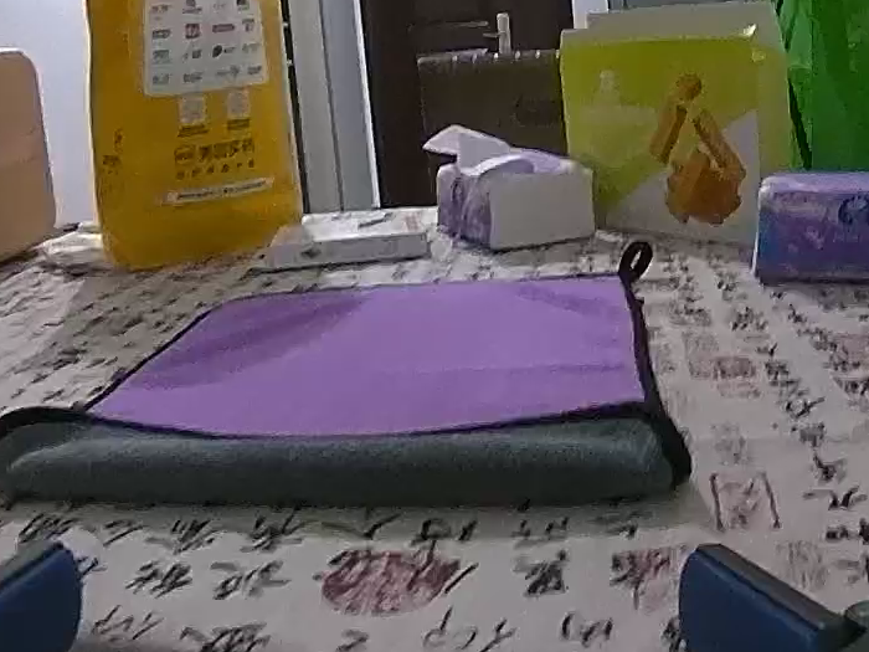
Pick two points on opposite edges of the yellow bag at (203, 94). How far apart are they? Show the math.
True span ≈ 18.8 cm
Edges: (90, 105), (287, 86)
Apparent span = √((287 - 90)² + (105 - 86)²) = 198 px
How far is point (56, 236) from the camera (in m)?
1.03
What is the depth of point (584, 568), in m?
0.29
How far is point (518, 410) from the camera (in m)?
0.41
